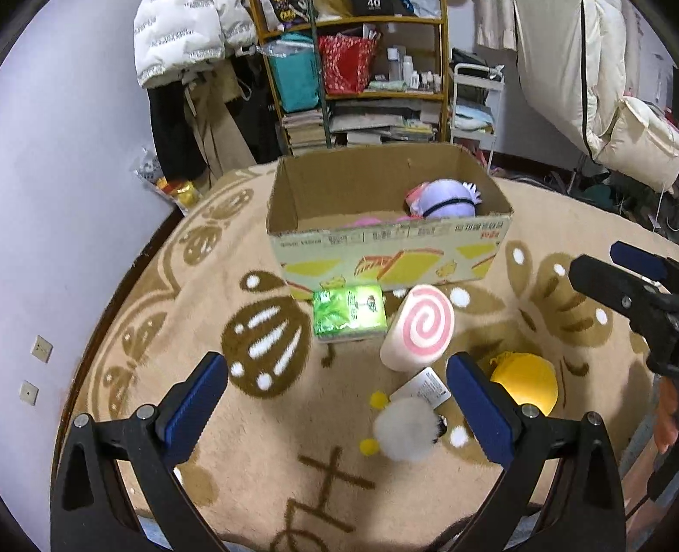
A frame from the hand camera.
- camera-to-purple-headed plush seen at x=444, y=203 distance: 278 mm.
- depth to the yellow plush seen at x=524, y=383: 190 mm.
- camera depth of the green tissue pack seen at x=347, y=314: 268 mm.
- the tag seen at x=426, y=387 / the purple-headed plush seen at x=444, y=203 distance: 198 mm.
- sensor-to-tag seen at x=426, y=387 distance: 236 mm.
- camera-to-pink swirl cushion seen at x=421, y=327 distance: 227 mm.
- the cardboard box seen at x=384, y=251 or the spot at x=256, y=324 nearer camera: The cardboard box seen at x=384, y=251.
